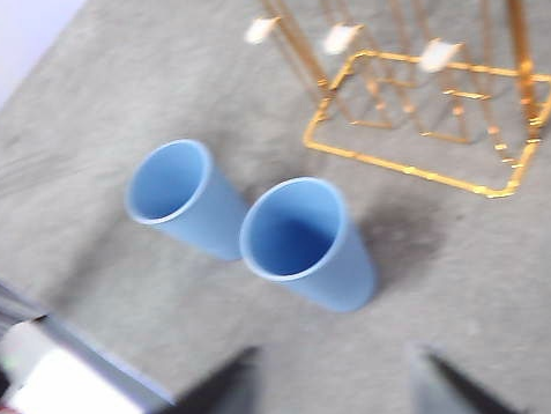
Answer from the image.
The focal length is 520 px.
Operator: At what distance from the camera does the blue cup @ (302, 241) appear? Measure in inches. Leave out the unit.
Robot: 17.3
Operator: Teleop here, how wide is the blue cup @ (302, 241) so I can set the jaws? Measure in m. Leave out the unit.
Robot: 0.077
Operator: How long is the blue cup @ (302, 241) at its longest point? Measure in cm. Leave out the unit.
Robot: 11.0
